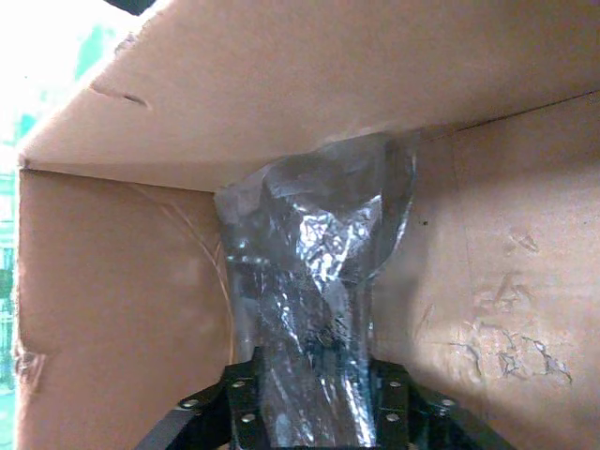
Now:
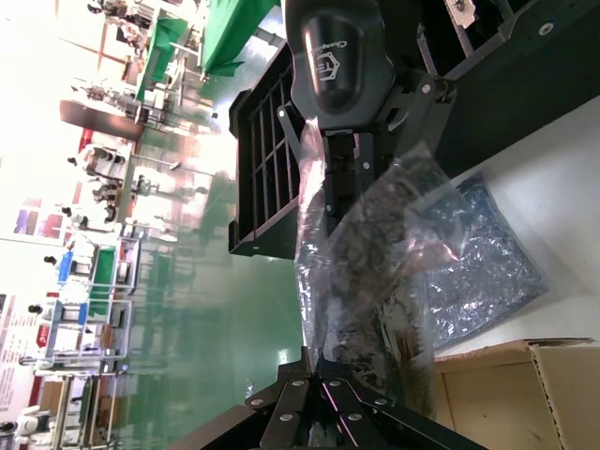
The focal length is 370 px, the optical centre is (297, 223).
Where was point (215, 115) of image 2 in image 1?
out of view
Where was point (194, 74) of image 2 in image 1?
out of view
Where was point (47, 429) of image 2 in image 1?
out of view
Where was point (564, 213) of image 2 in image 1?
out of view
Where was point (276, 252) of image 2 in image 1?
out of view
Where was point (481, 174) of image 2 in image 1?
out of view
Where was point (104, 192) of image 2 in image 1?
out of view
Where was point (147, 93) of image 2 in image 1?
out of view
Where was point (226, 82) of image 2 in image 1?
out of view
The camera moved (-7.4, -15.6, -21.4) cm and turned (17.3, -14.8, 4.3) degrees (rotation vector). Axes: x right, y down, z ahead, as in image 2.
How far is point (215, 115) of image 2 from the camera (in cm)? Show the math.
Match in image 1: out of view, so can't triangulate
Depth by eye ≈ 465.0 cm
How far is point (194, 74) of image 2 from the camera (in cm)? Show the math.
Match in image 1: out of view, so can't triangulate
Depth by eye ≈ 574.1 cm
